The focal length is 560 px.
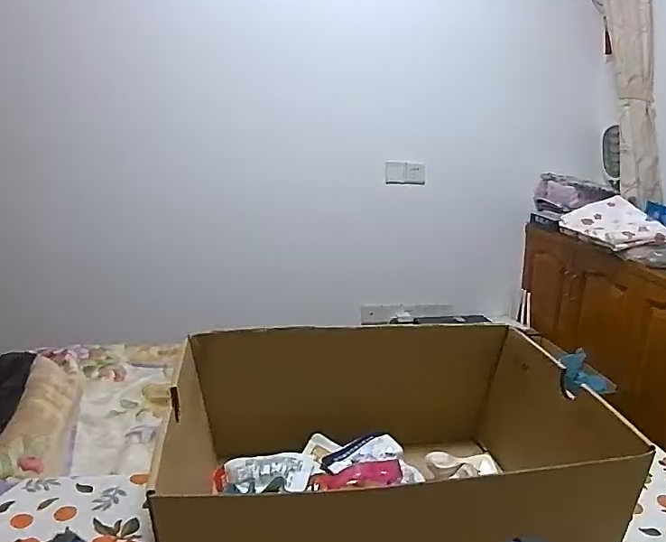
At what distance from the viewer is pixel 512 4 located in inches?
86.00

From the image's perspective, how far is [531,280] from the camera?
94.70 inches

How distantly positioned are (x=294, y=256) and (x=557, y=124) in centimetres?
134.5

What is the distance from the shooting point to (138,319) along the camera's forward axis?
2.174 m

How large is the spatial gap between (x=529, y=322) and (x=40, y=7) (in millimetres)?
2470

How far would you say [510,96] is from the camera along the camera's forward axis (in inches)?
89.81

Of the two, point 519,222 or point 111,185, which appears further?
point 519,222

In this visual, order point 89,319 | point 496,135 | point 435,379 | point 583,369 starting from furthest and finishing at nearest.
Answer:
1. point 496,135
2. point 89,319
3. point 583,369
4. point 435,379

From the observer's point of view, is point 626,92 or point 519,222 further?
point 519,222

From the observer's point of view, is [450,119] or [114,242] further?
[450,119]

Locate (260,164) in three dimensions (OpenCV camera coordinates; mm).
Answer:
(-277, -422, 2145)

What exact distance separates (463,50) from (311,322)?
134.7 cm

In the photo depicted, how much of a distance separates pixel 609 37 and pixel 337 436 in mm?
2511

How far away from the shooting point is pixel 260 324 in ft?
7.548

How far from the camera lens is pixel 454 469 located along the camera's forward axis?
0.458 metres

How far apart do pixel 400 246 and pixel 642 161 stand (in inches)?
43.31

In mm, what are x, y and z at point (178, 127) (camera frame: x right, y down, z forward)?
(-578, -568, 2036)

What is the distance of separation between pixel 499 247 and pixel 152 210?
1495 mm

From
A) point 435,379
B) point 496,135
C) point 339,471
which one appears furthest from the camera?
point 496,135

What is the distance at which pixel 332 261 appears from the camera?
2306mm

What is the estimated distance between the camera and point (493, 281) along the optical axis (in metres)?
2.481

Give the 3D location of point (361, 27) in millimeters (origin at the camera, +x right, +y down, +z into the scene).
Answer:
(124, -992, 2093)

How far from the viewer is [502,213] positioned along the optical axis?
2408mm
